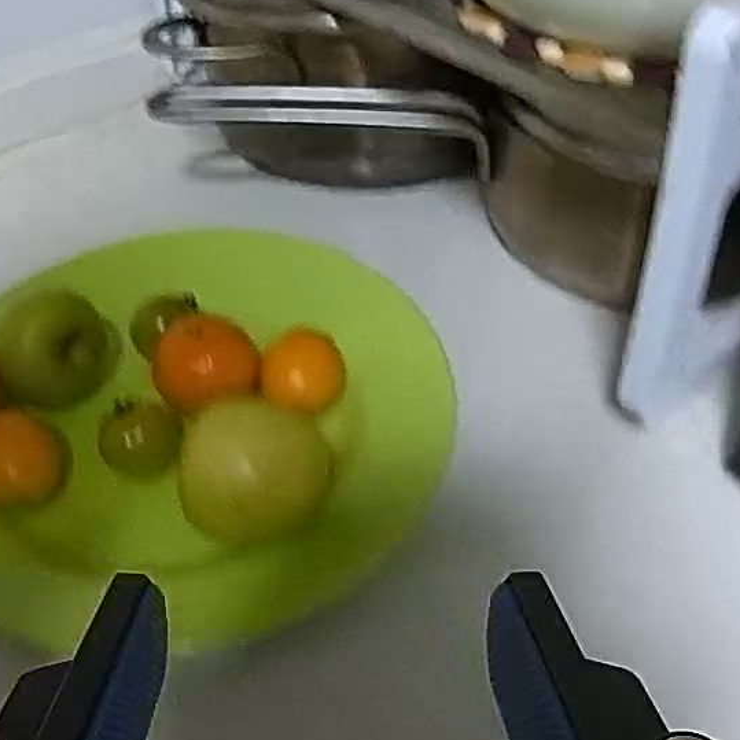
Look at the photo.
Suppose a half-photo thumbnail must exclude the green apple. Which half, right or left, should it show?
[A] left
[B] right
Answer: B
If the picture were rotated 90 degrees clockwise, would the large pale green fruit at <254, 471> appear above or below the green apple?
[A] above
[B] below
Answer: B
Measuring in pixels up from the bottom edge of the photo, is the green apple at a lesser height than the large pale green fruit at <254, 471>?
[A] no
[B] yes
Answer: A
